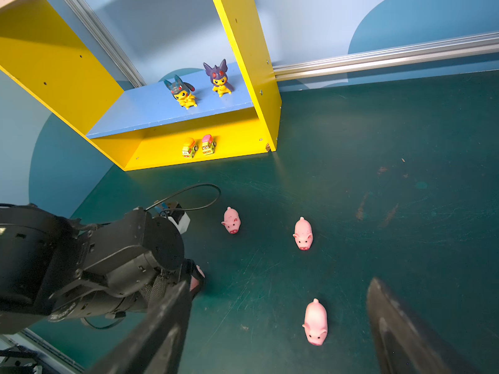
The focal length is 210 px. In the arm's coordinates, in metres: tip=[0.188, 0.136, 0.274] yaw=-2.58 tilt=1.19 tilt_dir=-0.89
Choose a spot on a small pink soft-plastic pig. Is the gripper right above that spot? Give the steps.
Small pink soft-plastic pig: pixel (316, 321)
Spot straight below the gripper: (327, 344)
Offset right in the image ≈ -0.008 m
Offset up in the image ≈ 0.023 m
Image right, in the arm's axes = (cos(yaw), sin(yaw)) = (cos(-2.58), sin(-2.58)) = (-0.846, -0.533)
Image up, in the arm's axes = (-sin(yaw), cos(yaw)) = (0.533, -0.846)
Move = offset right * image right + offset up * image up = -0.008 * (-0.846, -0.533) + 0.023 * (0.533, -0.846) = (0.019, -0.015) m
New position = tip + move = (0.188, 0.136) + (0.019, -0.015) = (0.207, 0.121) m
Length of the move = sqrt(0.019^2 + (-0.015)^2) = 0.024 m
Lined up (within 0.02 m)? 0.024 >= 0.02, so no
